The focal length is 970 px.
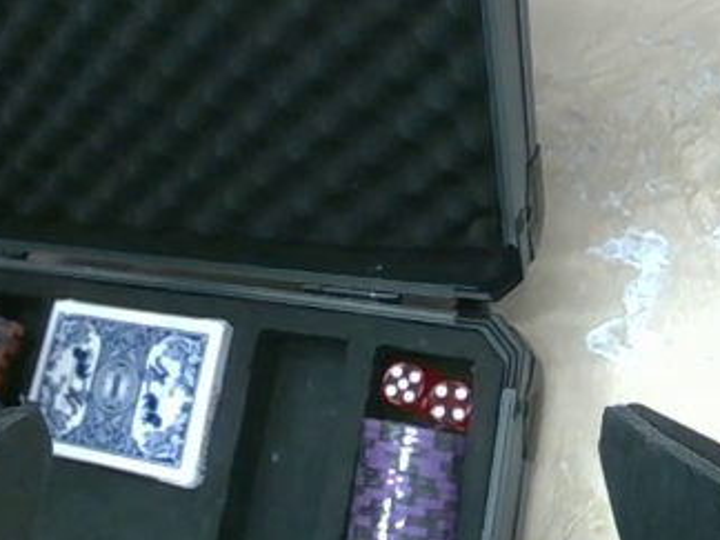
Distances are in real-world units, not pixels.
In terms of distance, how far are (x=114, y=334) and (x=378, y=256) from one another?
0.401ft

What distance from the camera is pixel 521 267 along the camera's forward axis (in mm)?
354

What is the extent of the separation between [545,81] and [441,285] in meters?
0.124

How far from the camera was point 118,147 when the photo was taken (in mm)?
418

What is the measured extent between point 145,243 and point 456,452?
0.549ft

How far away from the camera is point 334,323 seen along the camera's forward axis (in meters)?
0.389

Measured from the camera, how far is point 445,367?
1.233 feet

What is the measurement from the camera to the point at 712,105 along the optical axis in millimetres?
405

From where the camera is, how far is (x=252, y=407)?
39.9 centimetres

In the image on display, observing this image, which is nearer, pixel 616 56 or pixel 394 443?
pixel 394 443

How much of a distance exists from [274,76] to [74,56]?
95 millimetres

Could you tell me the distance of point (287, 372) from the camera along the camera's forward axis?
1.354 feet

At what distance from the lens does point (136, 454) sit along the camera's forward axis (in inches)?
15.75

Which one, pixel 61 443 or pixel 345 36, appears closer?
pixel 345 36

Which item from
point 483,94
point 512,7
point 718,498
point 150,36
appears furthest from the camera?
point 150,36

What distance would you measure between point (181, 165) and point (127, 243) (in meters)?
0.048

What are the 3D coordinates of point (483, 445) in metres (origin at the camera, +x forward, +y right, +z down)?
(0.358, 0.044, 0.063)

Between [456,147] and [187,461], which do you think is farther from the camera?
[187,461]

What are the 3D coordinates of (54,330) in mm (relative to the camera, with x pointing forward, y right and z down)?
(431, -137, 26)

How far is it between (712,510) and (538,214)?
269 mm

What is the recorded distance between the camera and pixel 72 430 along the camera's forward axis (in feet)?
1.360

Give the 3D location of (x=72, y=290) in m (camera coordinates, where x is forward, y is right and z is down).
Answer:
(0.440, -0.132, 0.009)

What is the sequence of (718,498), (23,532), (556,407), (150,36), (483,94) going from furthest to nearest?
(556,407) → (150,36) → (483,94) → (23,532) → (718,498)
